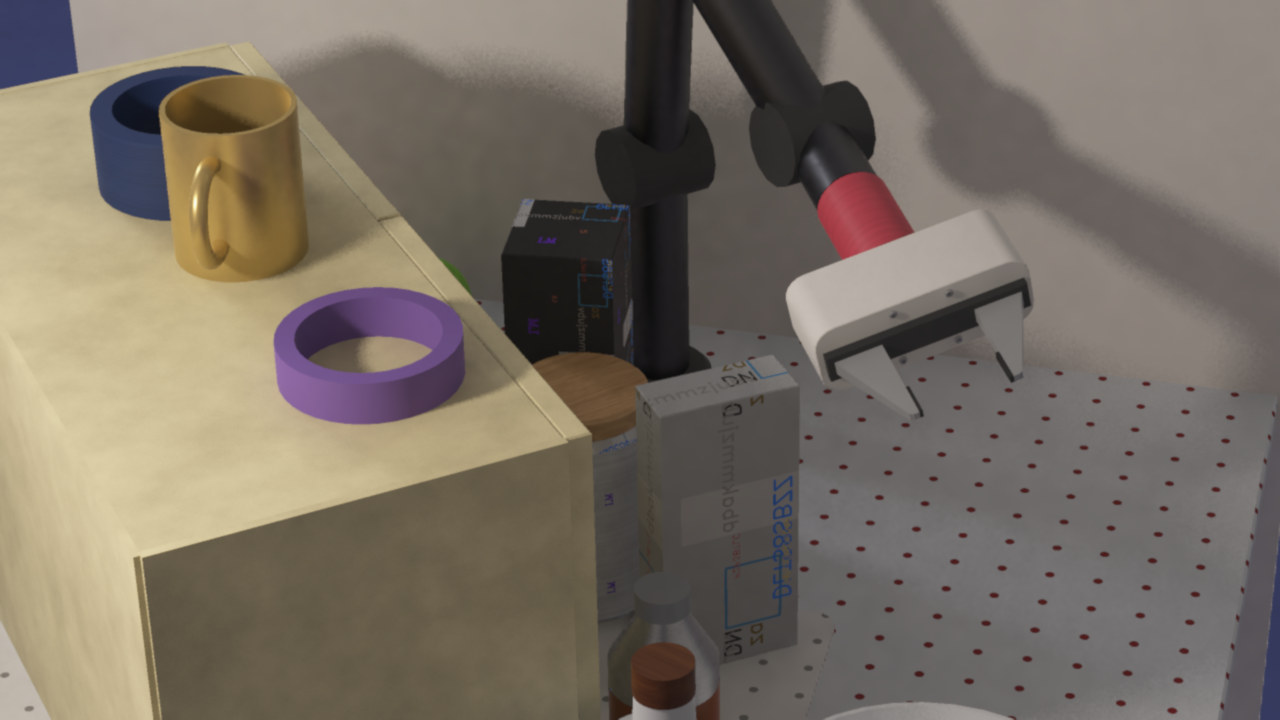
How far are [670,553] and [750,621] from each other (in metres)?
0.080

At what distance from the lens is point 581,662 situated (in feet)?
5.306

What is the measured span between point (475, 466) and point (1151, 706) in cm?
48.2

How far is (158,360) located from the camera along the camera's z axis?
5.302ft

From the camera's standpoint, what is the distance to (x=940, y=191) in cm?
206.2

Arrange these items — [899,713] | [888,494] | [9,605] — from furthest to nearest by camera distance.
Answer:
[888,494], [9,605], [899,713]

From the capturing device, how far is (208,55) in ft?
6.332

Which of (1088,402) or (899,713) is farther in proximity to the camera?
(1088,402)

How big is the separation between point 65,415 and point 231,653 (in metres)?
0.159

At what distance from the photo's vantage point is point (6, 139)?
6.025 ft

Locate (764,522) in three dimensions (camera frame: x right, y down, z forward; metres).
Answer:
(0.072, 0.093, 1.785)

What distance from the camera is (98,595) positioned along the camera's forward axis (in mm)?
1565

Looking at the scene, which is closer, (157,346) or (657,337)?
(157,346)

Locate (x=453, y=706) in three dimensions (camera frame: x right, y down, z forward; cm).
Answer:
(-9.5, 17.7, 158.8)

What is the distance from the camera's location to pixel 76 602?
162.7 cm

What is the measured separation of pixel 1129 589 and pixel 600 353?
0.353 m

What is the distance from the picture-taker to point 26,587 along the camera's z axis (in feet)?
5.775
